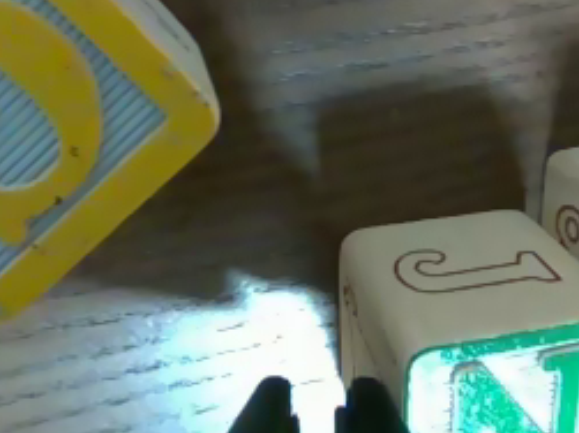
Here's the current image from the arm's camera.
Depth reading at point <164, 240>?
104 millimetres.
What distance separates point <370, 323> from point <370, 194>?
20 millimetres.
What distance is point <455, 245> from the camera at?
103 millimetres.
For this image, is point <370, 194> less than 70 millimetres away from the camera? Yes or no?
No.
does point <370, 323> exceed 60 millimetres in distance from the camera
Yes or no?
Yes.
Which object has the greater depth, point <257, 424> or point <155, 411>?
Point <155, 411>.
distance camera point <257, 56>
96 millimetres.
